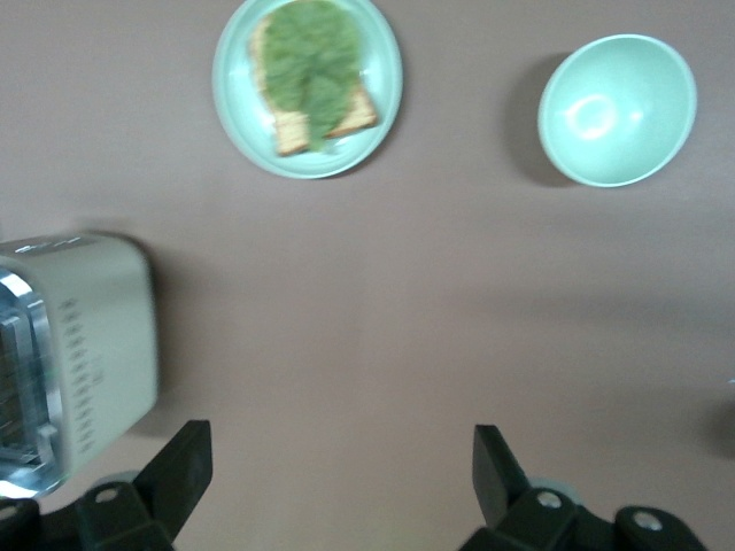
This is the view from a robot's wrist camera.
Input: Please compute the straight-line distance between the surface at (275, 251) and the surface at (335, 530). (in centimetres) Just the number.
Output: 40.7
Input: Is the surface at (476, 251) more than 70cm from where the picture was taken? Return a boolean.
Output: false
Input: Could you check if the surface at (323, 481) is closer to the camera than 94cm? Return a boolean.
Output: true
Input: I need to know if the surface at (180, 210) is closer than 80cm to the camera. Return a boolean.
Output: true
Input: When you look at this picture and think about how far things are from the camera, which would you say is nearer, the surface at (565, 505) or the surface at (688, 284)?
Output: surface at (565, 505)
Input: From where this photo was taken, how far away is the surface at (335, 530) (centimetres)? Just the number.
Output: 63.0
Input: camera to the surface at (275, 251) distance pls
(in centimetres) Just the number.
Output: 54.4
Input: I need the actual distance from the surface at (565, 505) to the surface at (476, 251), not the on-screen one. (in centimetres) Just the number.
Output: 42.8
